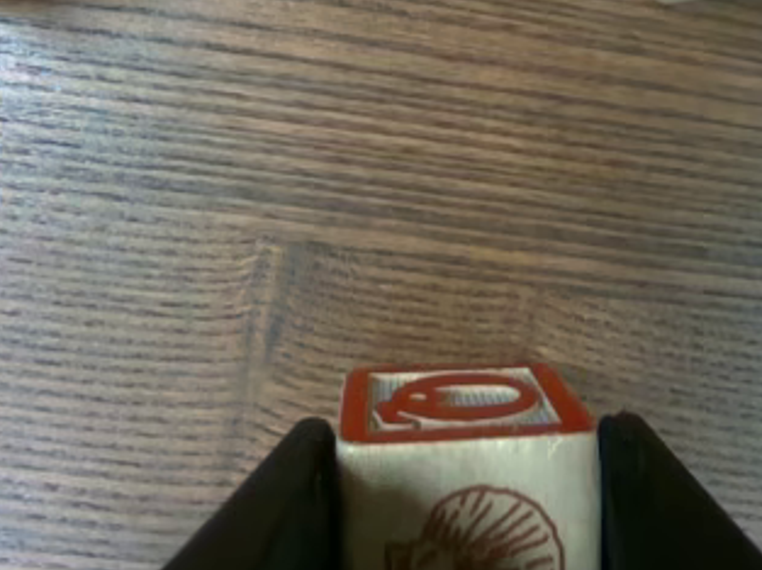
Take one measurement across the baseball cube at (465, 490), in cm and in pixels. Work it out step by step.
Real span ≈ 2.6 cm
Edges: (342, 490), (597, 490)
Span in pixels = 597 − 342 = 255 px
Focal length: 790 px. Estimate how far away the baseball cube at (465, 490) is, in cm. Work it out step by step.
Depth = focal length × real span ÷ span in pixels = 790 × 2.6 ÷ 255 = 8.1 cm
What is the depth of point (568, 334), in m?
0.118
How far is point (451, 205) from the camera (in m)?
0.115
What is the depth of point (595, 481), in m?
0.083
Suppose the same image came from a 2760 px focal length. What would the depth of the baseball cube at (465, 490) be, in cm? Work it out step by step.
Depth = focal length × real span ÷ span in pixels = 2760 × 2.6 ÷ 255 = 28.1 cm
